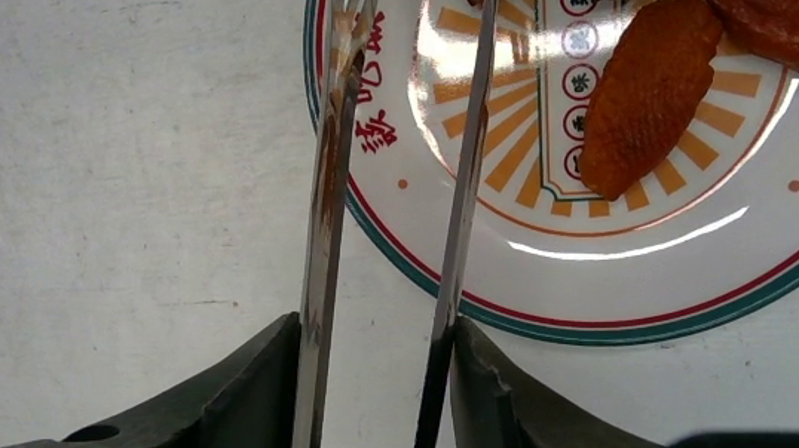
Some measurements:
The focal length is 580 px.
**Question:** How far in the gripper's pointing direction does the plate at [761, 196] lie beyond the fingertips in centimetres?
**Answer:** Still 5.9 cm.

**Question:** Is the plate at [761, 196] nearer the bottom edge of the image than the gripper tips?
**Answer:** No.

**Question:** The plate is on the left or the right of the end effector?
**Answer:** Confirmed: right.

